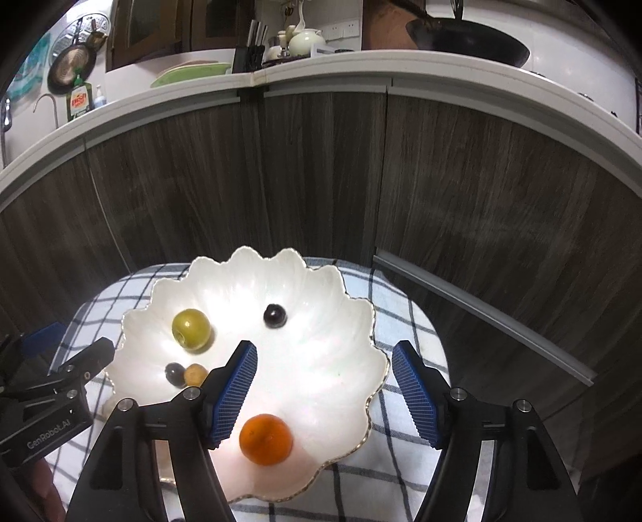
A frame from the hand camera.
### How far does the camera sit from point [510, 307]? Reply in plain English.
Maybe 34.2 cm.

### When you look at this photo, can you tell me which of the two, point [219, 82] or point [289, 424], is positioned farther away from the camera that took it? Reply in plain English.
Point [219, 82] is further.

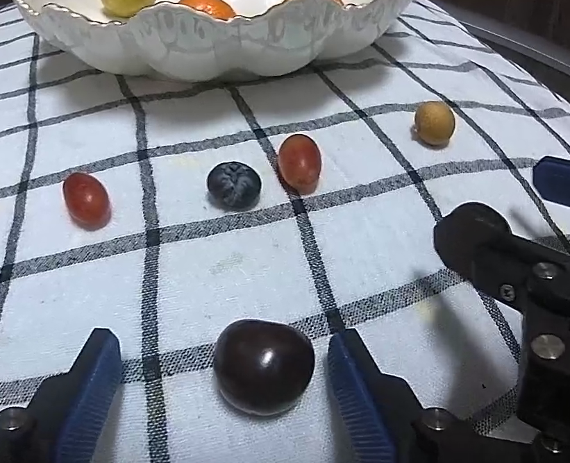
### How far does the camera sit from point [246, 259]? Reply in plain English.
Maybe 15.8 cm.

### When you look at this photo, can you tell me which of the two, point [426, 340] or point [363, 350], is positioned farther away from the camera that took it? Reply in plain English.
Point [426, 340] is further.

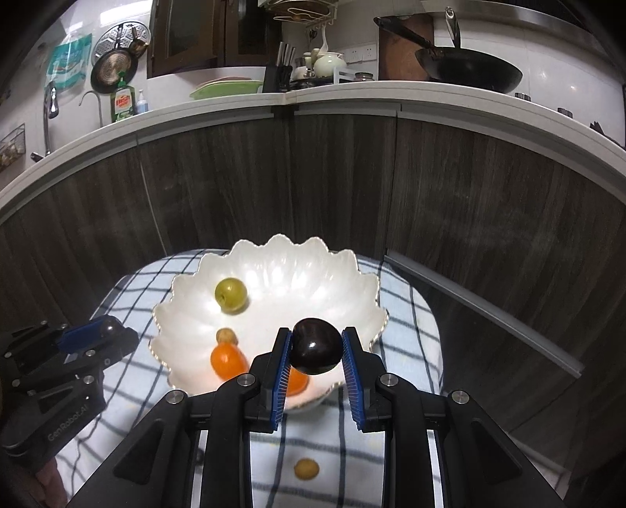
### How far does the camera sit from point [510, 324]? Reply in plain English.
Maybe 36.3 cm.

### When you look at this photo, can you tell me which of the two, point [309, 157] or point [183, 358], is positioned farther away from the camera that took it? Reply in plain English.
Point [309, 157] is further.

